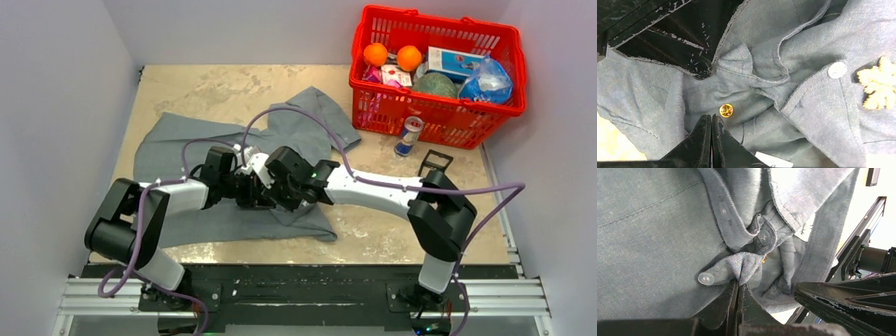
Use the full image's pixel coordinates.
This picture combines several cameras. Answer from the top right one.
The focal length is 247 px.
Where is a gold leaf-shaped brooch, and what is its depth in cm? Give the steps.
Pixel: (880, 82)
Endpoints: (878, 63), (887, 110)
Size in pixels = sqrt((887 - 878)**2 + (110 - 63)**2) = 48 px
Real size ~ 3.6 cm
Depth = focal length * real size / size in pixels = 247 * 3.6 / 48 = 18.5 cm
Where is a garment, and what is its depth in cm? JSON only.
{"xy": [809, 112], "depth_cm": 16.9}
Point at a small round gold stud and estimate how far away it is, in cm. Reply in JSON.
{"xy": [725, 111], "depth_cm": 19.6}
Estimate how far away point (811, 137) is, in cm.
17.2
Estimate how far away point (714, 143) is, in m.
0.10
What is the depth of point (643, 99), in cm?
19.3
